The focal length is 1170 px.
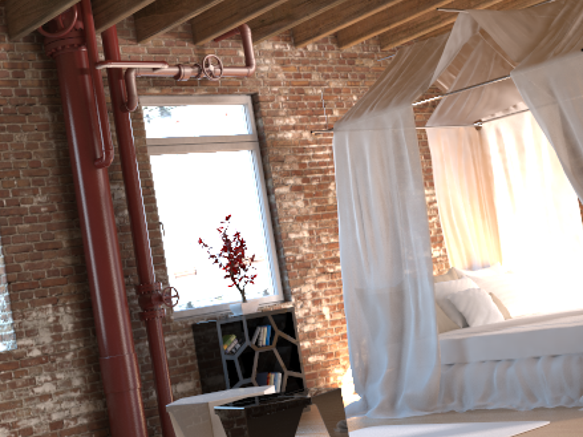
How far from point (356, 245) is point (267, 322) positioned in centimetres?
124

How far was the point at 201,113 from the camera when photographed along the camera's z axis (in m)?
9.65

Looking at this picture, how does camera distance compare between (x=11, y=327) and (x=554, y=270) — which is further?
(x=554, y=270)

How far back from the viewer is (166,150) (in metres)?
9.31

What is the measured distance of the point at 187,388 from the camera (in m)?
8.99

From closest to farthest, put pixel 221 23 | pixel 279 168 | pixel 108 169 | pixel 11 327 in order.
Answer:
pixel 11 327 < pixel 108 169 < pixel 221 23 < pixel 279 168

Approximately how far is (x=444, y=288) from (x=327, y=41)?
115 inches

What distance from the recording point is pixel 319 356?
1003cm

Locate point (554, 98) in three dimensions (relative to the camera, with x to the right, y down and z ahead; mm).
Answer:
(1613, -737, 7376)

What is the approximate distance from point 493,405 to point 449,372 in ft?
1.44

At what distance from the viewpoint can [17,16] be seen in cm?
825

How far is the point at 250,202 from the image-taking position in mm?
9884

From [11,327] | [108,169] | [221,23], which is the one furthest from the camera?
[221,23]

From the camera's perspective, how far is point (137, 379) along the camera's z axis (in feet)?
27.2

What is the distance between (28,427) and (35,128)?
2.14 meters

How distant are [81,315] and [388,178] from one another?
2.40 m

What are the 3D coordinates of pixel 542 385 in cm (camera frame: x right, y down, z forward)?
(157, 105, 749)

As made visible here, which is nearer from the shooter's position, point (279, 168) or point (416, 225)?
point (416, 225)

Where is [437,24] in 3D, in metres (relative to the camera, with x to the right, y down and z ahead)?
(1.31, -1.76, 10.77)

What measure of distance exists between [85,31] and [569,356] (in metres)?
3.97

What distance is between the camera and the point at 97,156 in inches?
329

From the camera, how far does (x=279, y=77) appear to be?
10.2 metres

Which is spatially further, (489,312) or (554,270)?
(554,270)
